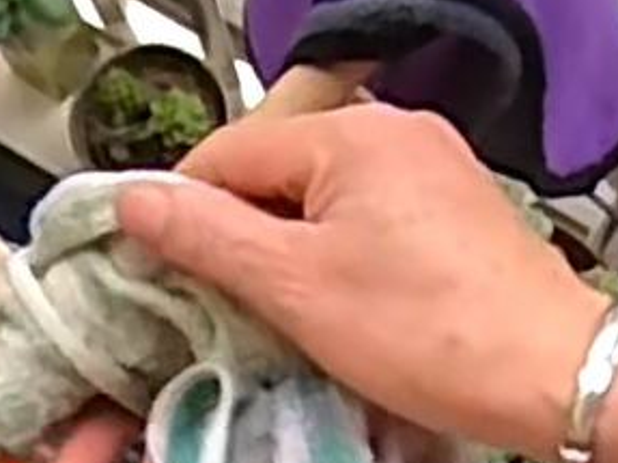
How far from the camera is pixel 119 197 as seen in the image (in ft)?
1.338

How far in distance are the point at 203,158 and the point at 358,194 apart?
0.055 meters

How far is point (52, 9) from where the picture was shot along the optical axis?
109.6cm

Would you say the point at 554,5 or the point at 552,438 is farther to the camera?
the point at 554,5

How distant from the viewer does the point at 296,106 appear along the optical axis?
0.458 m

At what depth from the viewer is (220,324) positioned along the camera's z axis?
0.408 meters

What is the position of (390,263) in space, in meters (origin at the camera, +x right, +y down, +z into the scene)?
(0.018, 0.007, 0.355)

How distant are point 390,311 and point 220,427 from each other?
0.056 m

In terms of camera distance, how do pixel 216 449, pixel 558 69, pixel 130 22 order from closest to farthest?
pixel 216 449
pixel 558 69
pixel 130 22

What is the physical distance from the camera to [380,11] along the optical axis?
0.437 meters

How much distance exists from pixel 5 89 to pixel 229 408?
880 millimetres

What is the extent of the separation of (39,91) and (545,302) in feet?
2.872

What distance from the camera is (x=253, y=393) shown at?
393 mm

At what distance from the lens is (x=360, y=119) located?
1.238 ft

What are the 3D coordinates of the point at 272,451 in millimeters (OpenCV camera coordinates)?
(-9, 53, 382)

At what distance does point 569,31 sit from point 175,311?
0.153 metres

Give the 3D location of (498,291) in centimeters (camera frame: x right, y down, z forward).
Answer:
(4.2, 1.3, 34.7)

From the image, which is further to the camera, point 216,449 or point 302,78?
point 302,78

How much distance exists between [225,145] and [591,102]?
150 millimetres

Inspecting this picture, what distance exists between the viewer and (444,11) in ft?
1.428

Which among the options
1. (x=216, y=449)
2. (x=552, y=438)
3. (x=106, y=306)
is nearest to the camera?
(x=552, y=438)

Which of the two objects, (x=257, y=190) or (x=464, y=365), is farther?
(x=257, y=190)

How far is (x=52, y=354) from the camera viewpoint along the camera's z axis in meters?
0.425
